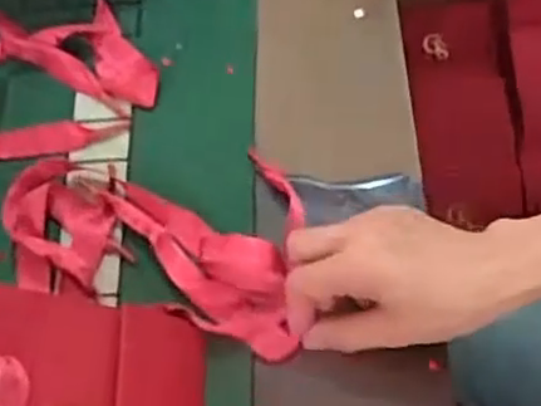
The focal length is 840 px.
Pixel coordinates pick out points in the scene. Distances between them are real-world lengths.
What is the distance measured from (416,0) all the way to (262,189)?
19.52 inches

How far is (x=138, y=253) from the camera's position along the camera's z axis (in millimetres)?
528

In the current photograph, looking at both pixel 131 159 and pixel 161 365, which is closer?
pixel 161 365

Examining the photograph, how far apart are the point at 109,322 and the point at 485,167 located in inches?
21.55

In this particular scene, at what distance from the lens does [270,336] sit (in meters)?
0.49

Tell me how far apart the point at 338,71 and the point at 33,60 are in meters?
0.21

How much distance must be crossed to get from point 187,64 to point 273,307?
18.5 centimetres

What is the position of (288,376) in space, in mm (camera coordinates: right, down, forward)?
(10, 100, 491)

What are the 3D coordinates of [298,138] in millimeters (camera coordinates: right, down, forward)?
(19, -43, 567)

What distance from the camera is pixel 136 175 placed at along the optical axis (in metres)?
0.56

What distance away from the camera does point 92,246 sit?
0.54 meters

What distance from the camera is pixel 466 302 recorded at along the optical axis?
1.433ft

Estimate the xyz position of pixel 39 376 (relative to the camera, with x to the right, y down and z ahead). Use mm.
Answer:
(-112, 84, 424)

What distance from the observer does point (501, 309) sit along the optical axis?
17.24 inches

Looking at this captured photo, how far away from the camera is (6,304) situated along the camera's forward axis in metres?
0.43

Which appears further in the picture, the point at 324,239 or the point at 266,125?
the point at 266,125

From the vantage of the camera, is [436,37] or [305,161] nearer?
[305,161]

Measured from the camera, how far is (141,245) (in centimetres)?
52.9

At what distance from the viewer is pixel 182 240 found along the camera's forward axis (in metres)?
0.52

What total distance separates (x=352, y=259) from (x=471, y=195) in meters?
0.48

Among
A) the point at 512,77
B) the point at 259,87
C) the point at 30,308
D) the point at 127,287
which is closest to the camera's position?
the point at 30,308

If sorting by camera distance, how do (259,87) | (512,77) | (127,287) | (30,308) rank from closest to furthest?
(30,308)
(127,287)
(259,87)
(512,77)

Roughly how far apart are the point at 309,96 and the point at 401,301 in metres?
0.19
